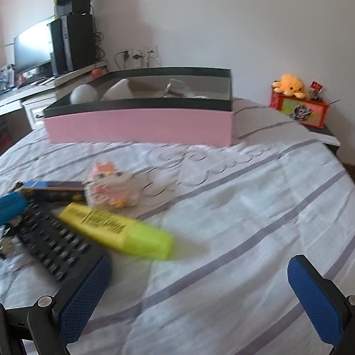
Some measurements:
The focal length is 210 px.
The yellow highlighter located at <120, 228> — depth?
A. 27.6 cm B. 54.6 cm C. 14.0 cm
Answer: C.
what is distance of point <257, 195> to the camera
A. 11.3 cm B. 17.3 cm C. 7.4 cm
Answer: B.
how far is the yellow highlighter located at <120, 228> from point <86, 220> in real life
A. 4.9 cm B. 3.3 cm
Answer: B.
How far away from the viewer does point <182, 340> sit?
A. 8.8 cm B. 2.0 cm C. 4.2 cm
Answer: A.
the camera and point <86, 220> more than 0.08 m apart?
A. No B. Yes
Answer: B.
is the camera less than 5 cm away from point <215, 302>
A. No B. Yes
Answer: A.
